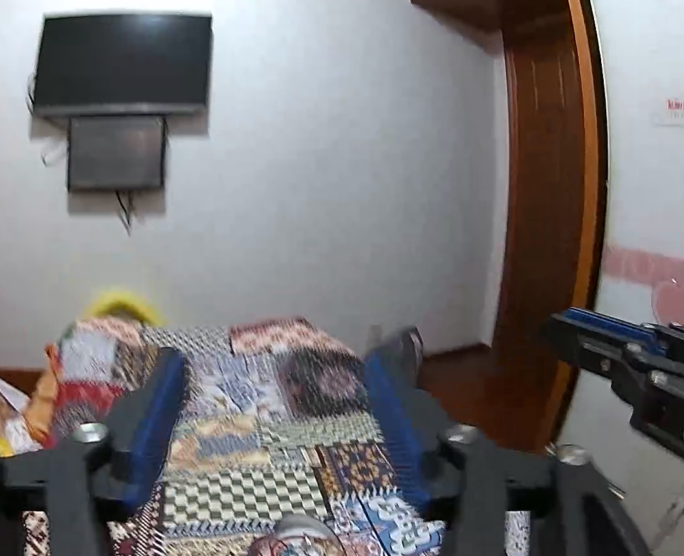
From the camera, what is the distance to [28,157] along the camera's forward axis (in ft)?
3.80

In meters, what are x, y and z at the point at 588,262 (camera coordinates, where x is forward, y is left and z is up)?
(1.126, -0.818, 0.038)

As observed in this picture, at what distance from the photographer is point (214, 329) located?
1.07 m

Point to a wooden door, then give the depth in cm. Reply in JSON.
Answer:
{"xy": [544, 239], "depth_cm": 200.1}

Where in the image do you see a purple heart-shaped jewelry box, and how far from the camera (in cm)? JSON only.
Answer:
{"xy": [296, 554], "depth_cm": 33.9}

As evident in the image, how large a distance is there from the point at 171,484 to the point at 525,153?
2.30m

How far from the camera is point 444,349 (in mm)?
2351

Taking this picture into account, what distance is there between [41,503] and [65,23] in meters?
1.74

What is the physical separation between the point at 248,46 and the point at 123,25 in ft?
1.81

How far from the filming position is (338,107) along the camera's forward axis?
171.5 cm

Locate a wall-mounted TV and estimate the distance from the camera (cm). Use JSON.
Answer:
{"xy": [123, 62], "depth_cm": 119.5}

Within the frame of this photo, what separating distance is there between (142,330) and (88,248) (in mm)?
702

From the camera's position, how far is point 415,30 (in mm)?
1818

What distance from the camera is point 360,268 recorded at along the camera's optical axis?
194.8 cm

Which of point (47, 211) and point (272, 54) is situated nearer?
point (47, 211)

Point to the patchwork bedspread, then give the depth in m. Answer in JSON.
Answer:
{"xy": [238, 459], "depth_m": 0.520}

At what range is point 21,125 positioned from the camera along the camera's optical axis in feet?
3.64

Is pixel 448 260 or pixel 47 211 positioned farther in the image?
pixel 448 260

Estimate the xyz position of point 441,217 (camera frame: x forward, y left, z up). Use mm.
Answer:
(2113, -550, 323)

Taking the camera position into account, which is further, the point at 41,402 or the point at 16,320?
the point at 16,320

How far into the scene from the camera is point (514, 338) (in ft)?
7.32
